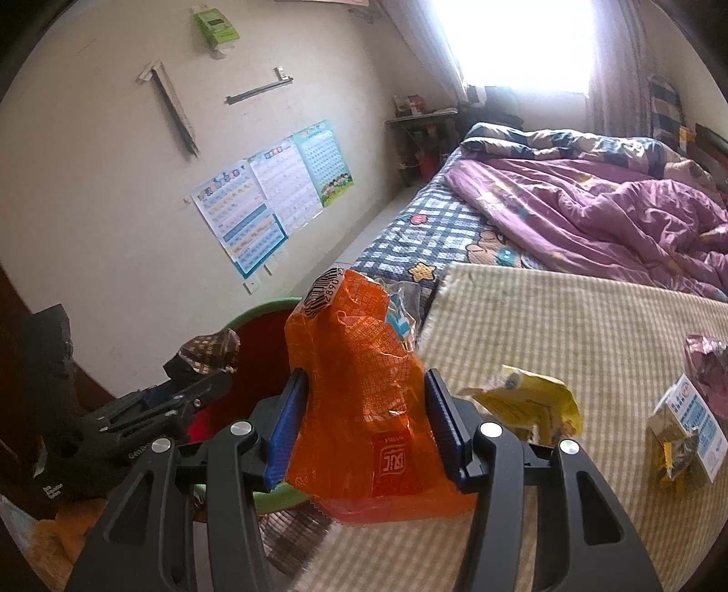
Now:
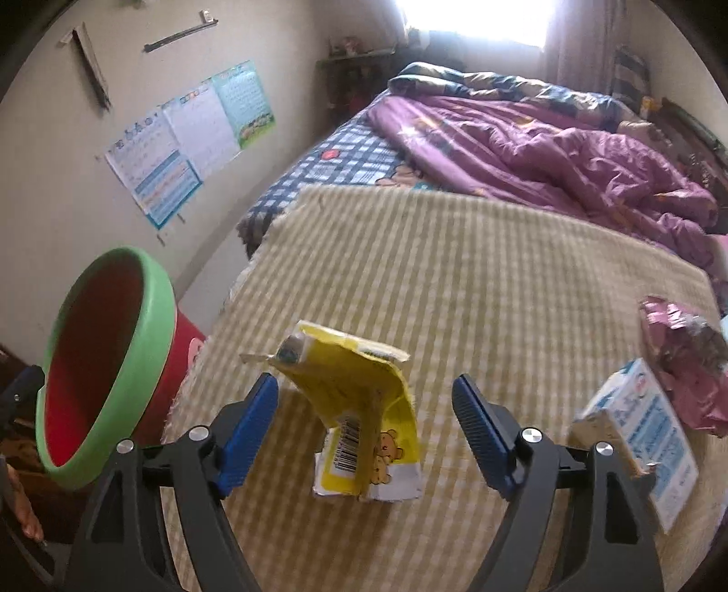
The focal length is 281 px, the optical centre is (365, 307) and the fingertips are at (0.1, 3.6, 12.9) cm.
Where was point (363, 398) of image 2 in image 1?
[538, 413]
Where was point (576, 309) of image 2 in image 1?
[645, 350]
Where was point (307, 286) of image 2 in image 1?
[480, 343]
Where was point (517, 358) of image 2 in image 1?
[614, 384]
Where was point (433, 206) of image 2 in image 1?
[553, 283]
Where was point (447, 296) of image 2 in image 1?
[571, 348]
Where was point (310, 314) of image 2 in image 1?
[488, 363]
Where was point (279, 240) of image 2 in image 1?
[447, 307]
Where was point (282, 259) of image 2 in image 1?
[455, 323]
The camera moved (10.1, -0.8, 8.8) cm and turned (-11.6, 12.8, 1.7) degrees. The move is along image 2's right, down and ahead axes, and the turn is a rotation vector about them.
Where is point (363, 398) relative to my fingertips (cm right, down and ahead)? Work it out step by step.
In image 1: (538, 413)
Lens distortion: too large to triangulate
Estimated depth ≈ 12.5 cm
Right of the camera ≈ -0.1 cm
Down from the camera ≈ 4.2 cm
From the fingertips = (right, down, depth) - fingertips = (-0.1, 4.2, 12.5) - (0.1, 3.6, 12.9) = (-0.2, 0.6, -0.4) cm
Would closing now pinch that exact spot? yes
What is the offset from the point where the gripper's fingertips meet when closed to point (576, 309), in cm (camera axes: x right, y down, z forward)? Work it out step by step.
In image 1: (645, 350)
Lens distortion: too large to triangulate
Estimated depth ≈ 16.2 cm
Right of the camera ≈ 15.4 cm
Down from the camera ≈ 0.2 cm
From the fingertips = (right, down, depth) - fingertips = (15.4, 0.2, 16.2) - (0.1, 3.6, 12.9) = (15.3, -3.4, 3.3) cm
Would closing now pinch that exact spot? no
